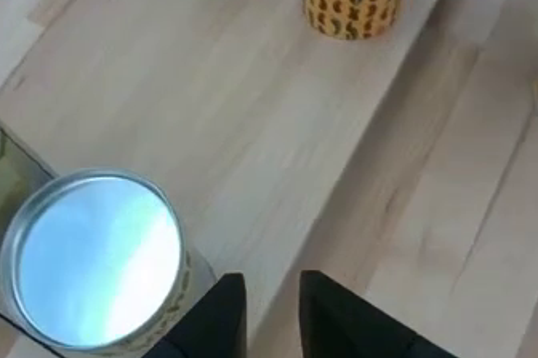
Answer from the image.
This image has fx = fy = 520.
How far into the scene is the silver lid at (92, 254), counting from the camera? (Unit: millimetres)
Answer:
189
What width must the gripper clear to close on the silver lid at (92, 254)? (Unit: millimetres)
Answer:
68
